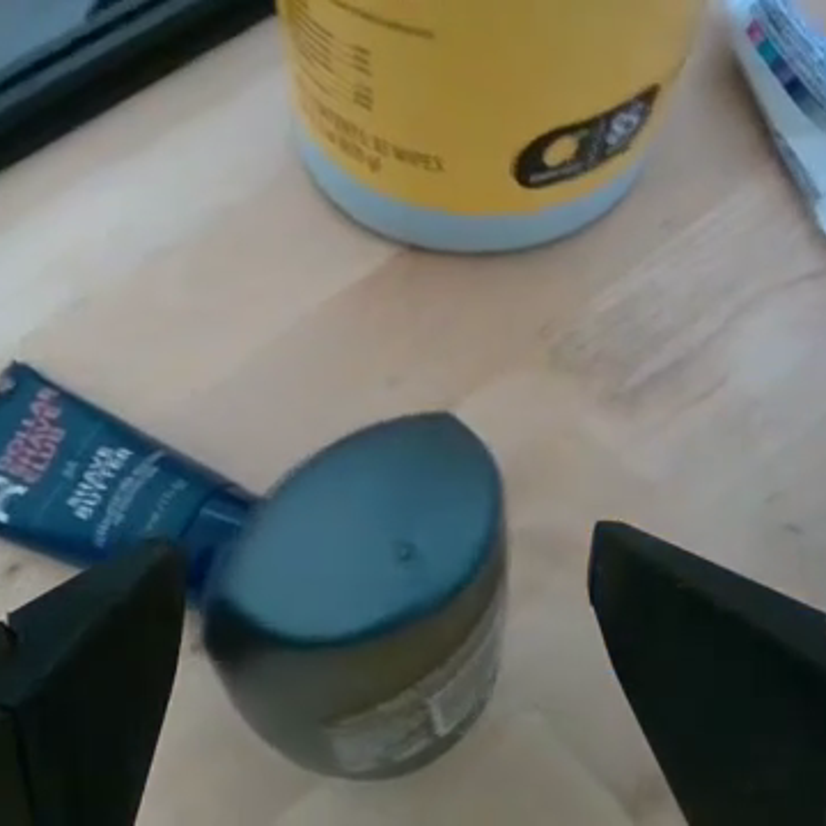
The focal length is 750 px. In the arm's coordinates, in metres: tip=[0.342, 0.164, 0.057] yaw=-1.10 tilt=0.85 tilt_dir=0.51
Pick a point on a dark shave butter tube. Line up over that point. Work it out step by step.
Dark shave butter tube: pixel (51, 473)
Going straight down, the gripper lands at: (384, 550)
Gap right in the picture ≈ -0.074 m
Gap up in the picture ≈ 0.036 m
Picture right, in the arm's axes = (cos(yaw), sin(yaw)) = (cos(-1.10), sin(-1.10)) = (0.454, -0.891)
Picture up, in the arm's axes = (-sin(yaw), cos(yaw)) = (0.891, 0.454)
Move = gap right × picture right + gap up × picture up = -0.074 × (0.454, -0.891) + 0.036 × (0.891, 0.454) = (-0.002, 0.082) m
Goal = tip + move = (0.342, 0.164) + (-0.002, 0.082) = (0.340, 0.246) m
Distance to move = √((-0.002)² + 0.082²) = 0.082 m
Lined up before the move (within 0.02 m)? 0.082 ≥ 0.02, so no
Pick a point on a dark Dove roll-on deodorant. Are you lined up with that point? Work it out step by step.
Dark Dove roll-on deodorant: pixel (352, 604)
Going straight down, the gripper lands at: (384, 550)
Gap right in the picture ≈ -0.005 m
Gap up in the picture ≈ -0.011 m
Picture right, in the arm's axes = (cos(yaw), sin(yaw)) = (cos(-1.10), sin(-1.10)) = (0.454, -0.891)
Picture up, in the arm's axes = (-sin(yaw), cos(yaw)) = (0.891, 0.454)
Move = gap right × picture right + gap up × picture up = -0.005 × (0.454, -0.891) + (-0.011) × (0.891, 0.454) = (-0.012, -0.001) m
Goal = tip + move = (0.342, 0.164) + (-0.012, -0.001) = (0.330, 0.163) m
Distance to move = √((-0.012)² + (-0.001)²) = 0.012 m
Lined up (within 0.02 m)? 0.012 < 0.02, so yes
